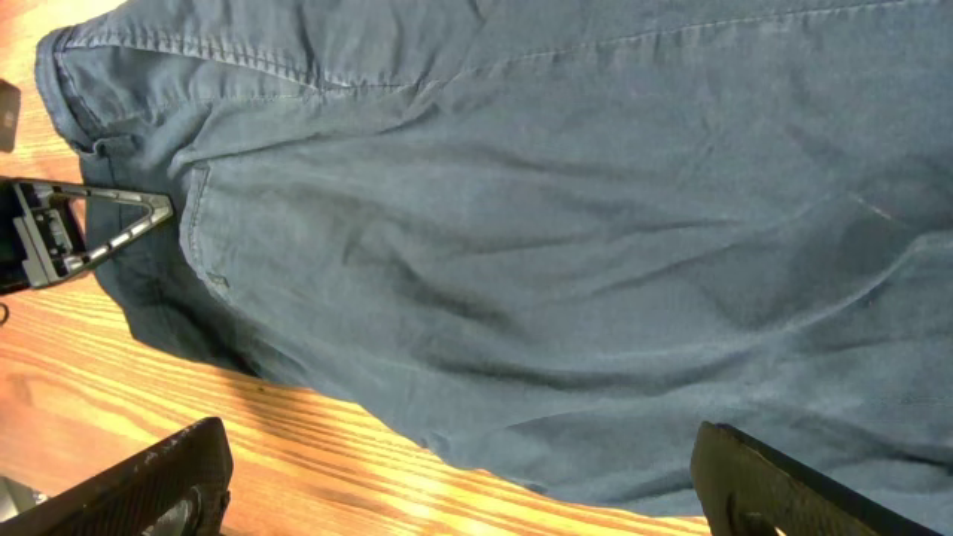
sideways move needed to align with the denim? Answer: Right: 4.0 cm
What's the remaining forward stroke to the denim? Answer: Approximately 13.3 cm
